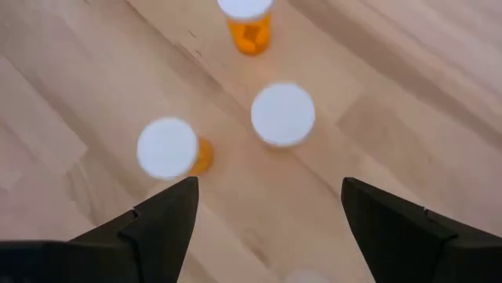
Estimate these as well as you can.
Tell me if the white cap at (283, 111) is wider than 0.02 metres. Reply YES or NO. YES
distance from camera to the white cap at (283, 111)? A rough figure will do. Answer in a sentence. The white cap at (283, 111) appears at a camera distance of 0.18 metres.
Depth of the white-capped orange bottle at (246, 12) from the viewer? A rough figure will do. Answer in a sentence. Measured from the camera, the white-capped orange bottle at (246, 12) is 0.19 metres away.
